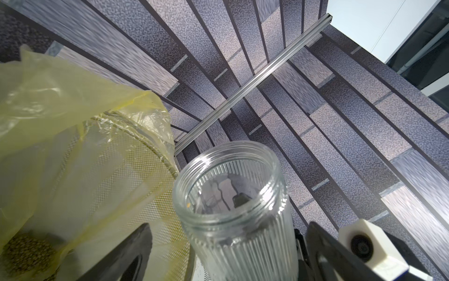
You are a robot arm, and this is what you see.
Prompt: right of the claw: the yellow plastic bag at (86, 169)?
a. Yes b. No
Response: b.

Prompt: Report the depth value at the yellow plastic bag at (86, 169).
a. 22.8 centimeters b. 32.1 centimeters
Response: a.

